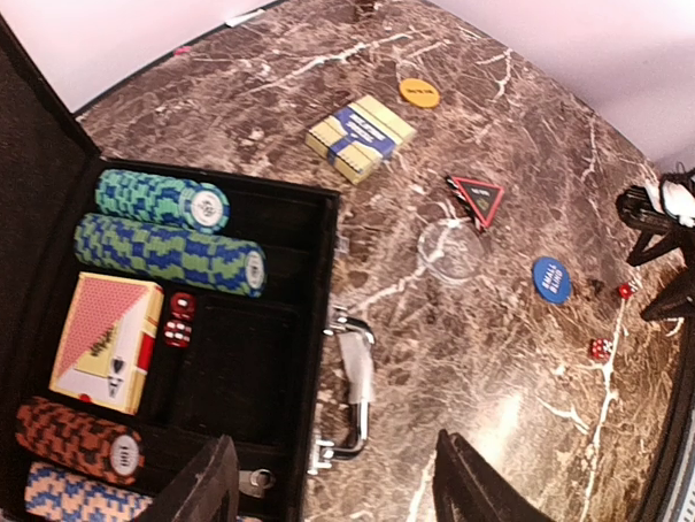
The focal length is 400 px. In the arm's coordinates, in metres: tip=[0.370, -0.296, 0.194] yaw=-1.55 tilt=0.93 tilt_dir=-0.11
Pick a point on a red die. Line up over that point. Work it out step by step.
Red die: at (601, 348)
Spot straight below the gripper: (293, 451)
Error right in the picture ≈ 0.298 m
Error up in the picture ≈ 0.065 m
Picture right, in the arm's axes = (cos(yaw), sin(yaw)) = (cos(-1.55), sin(-1.55)) = (0.021, -1.000)
Picture up, in the arm's axes = (-sin(yaw), cos(yaw)) = (1.000, 0.021)
Move = error right · picture right + error up · picture up = 0.298 · (0.021, -1.000) + 0.065 · (1.000, 0.021) = (0.071, -0.297) m
Target = tip + move = (0.370, -0.296) + (0.071, -0.297) = (0.441, -0.593) m
Length of the move = √(0.071² + (-0.297)²) = 0.305 m
Lined up already (within 0.02 m)? 0.305 ≥ 0.02, so no
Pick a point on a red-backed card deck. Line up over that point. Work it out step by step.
Red-backed card deck: at (108, 338)
Spot straight below the gripper: (293, 451)
Error right in the picture ≈ -0.128 m
Error up in the picture ≈ 0.064 m
Picture right, in the arm's axes = (cos(yaw), sin(yaw)) = (cos(-1.55), sin(-1.55)) = (0.021, -1.000)
Picture up, in the arm's axes = (-sin(yaw), cos(yaw)) = (1.000, 0.021)
Move = error right · picture right + error up · picture up = -0.128 · (0.021, -1.000) + 0.064 · (1.000, 0.021) = (0.061, 0.129) m
Target = tip + move = (0.370, -0.296) + (0.061, 0.129) = (0.431, -0.167) m
Length of the move = √(0.061² + 0.129²) = 0.143 m
Lined up already (within 0.02 m)? 0.143 ≥ 0.02, so no
